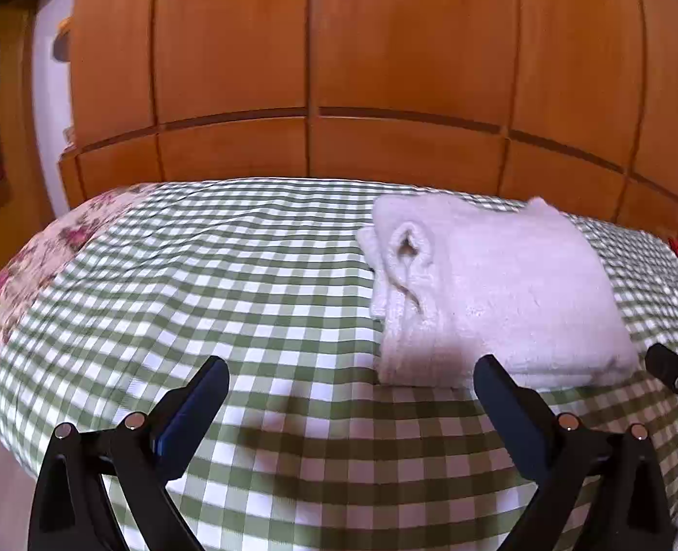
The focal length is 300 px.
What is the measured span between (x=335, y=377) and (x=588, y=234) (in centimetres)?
51.5

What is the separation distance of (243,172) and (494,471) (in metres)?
0.647

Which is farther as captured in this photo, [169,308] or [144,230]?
[144,230]

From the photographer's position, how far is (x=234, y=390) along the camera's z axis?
0.193 meters

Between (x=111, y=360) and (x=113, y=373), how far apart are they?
1.6 centimetres

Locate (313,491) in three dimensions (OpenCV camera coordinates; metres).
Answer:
(-0.015, 0.120, 0.134)

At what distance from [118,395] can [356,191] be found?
0.438 meters

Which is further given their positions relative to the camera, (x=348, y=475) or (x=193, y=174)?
(x=193, y=174)

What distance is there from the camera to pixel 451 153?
523 mm

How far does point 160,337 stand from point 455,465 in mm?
245

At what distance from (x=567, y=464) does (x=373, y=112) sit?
22.76 inches

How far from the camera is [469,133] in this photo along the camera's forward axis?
1.618 feet

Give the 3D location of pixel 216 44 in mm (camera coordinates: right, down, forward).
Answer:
(-252, -465, 432)

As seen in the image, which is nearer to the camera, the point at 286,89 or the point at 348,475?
the point at 348,475

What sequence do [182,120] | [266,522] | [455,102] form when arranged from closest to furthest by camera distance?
[266,522] < [455,102] < [182,120]

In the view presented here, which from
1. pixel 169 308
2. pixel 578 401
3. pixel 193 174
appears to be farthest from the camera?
pixel 193 174

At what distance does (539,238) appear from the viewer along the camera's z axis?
234mm

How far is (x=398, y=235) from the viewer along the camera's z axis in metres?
0.205

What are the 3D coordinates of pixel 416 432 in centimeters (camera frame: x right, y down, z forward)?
(4.8, 9.7, 16.2)

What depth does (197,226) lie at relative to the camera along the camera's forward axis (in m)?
0.403

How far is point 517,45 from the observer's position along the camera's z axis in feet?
1.185

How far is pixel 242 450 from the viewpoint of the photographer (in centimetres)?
15.3

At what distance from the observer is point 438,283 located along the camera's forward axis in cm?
20.2
